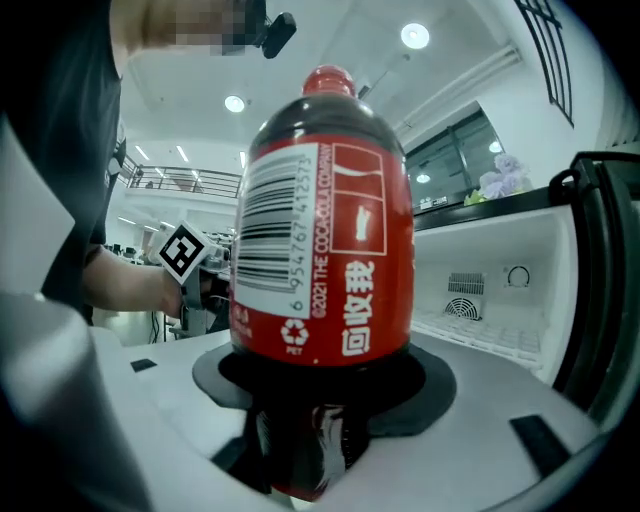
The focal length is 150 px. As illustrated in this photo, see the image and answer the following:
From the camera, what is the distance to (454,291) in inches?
11.73

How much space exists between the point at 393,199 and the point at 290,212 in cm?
4.6

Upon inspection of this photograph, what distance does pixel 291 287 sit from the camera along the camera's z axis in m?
0.052

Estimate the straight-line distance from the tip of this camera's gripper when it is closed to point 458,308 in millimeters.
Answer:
383

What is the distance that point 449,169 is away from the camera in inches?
96.92

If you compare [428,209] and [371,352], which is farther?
[428,209]

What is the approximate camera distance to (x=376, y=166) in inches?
2.35

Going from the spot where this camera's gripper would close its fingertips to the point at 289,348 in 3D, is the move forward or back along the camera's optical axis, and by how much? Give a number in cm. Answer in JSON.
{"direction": "back", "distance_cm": 5.7}

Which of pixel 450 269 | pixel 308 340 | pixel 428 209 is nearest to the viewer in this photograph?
pixel 308 340

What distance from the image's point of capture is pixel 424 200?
308.2 centimetres

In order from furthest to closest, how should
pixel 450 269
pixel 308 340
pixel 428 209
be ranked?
pixel 428 209 > pixel 450 269 > pixel 308 340

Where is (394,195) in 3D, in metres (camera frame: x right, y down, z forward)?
(0.034, -0.026, 0.063)

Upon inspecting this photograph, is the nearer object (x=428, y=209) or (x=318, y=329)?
(x=318, y=329)

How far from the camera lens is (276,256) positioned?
5.5 centimetres

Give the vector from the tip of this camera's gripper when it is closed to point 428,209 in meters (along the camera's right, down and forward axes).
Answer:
(2.473, -1.053, 2.869)

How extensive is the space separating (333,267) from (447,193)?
387.6 cm

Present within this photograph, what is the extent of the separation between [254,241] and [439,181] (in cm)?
411.1

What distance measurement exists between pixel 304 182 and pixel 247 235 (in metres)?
0.033

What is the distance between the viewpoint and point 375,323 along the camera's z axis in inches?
2.13

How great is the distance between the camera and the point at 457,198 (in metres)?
2.332

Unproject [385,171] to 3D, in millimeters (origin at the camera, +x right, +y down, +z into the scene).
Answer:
(30, -38, 62)

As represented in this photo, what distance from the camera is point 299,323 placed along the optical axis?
5.0 centimetres

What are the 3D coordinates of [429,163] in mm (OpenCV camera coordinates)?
(2660, -2197, 2919)

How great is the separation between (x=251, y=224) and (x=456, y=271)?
1.454 feet

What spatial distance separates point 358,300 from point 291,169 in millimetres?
58

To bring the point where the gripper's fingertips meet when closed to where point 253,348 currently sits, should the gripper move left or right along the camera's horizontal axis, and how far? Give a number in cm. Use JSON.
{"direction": "left", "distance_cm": 2.1}
